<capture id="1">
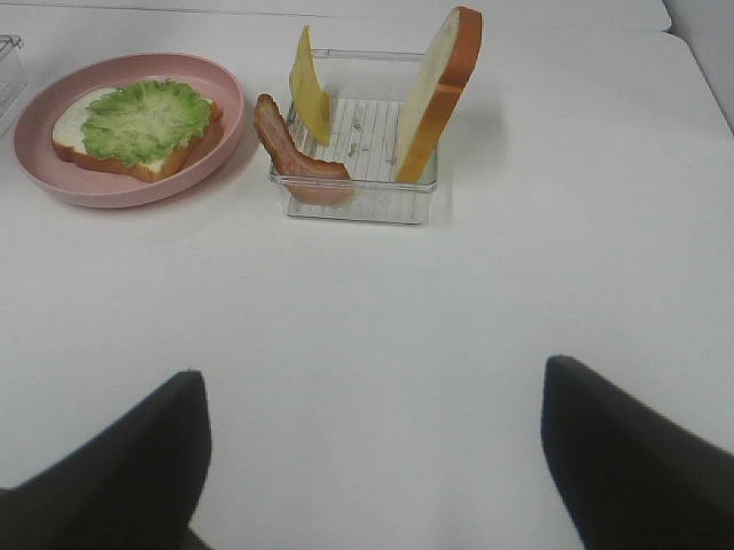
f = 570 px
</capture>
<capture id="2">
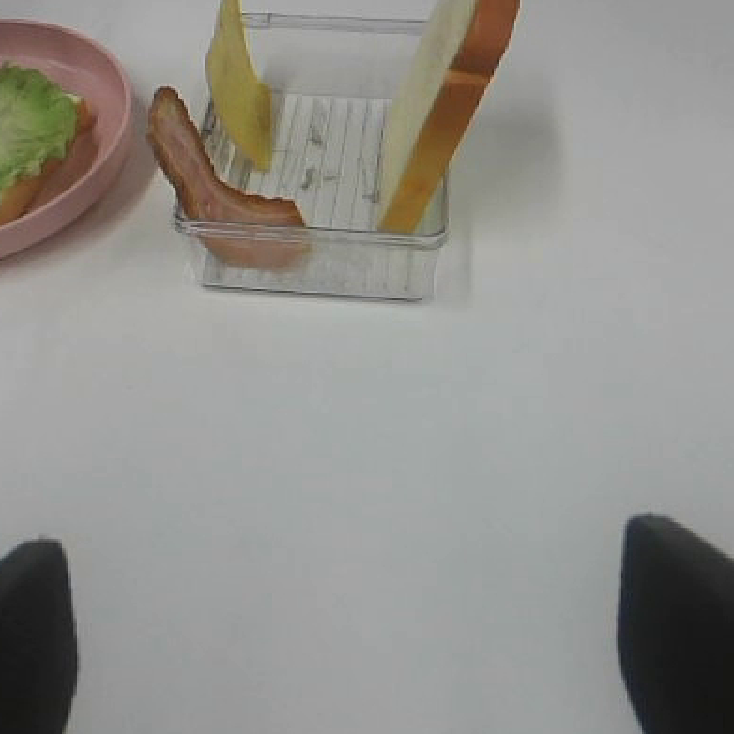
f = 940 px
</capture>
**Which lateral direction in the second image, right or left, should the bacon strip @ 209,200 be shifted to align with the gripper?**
Right

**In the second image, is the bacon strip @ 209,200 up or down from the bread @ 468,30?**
Down

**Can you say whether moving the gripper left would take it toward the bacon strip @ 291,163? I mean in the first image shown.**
Yes

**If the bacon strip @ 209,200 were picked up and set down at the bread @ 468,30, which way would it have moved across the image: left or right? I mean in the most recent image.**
Right

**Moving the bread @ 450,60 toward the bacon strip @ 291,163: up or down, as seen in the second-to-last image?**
Down

